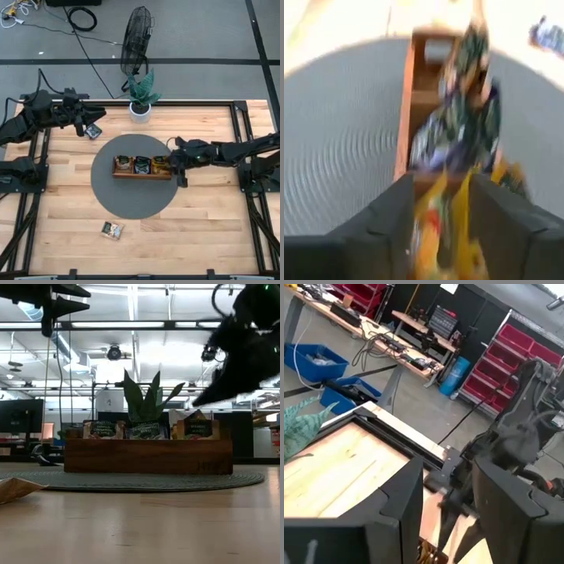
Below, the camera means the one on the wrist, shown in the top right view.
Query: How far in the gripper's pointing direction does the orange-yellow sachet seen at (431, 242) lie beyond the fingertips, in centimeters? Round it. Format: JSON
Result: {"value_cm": 2}
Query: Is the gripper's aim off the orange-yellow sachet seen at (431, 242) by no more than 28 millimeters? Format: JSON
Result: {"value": false}
